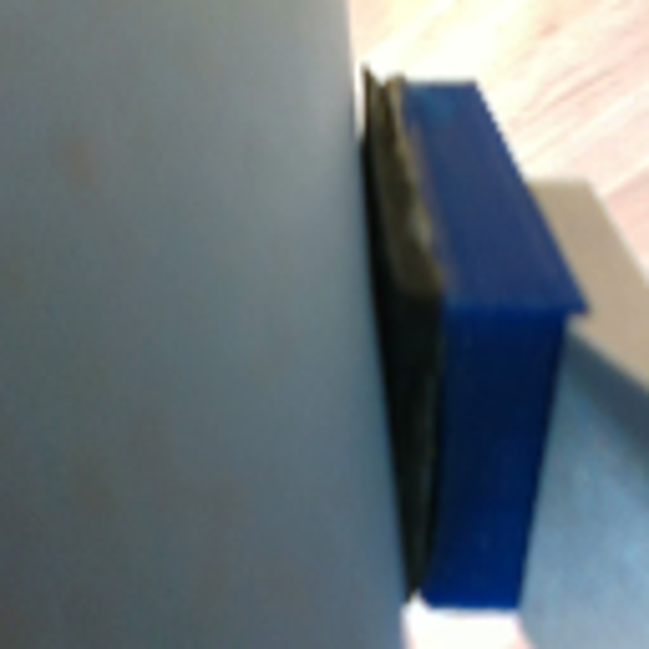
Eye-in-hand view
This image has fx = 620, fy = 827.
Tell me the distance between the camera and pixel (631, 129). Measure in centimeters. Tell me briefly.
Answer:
About 28.2cm from the camera.
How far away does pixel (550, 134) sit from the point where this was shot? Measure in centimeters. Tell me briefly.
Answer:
Around 28.3cm.
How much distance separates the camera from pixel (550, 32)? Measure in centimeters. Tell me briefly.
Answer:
26.5cm from the camera.
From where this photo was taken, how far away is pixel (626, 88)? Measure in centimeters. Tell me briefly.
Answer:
27.4cm, roughly.
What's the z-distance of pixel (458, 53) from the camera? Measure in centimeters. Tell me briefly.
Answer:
26.7cm from the camera.
